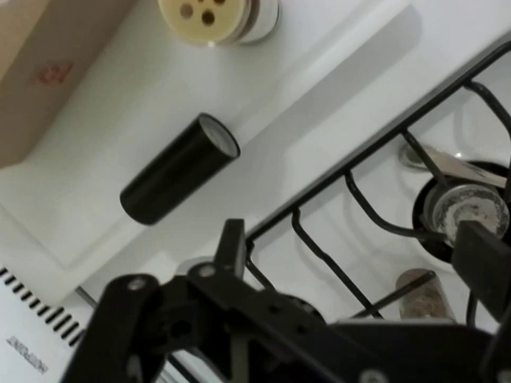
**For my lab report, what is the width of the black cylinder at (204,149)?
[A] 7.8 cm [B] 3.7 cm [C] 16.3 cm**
[B]

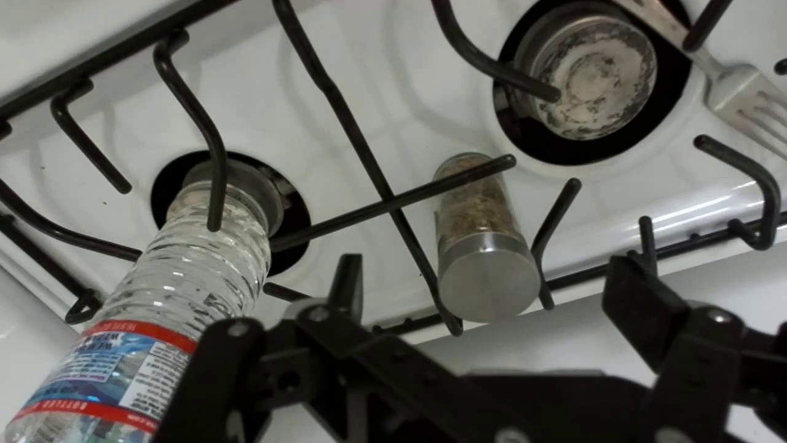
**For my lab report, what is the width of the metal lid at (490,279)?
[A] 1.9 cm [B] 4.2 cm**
[B]

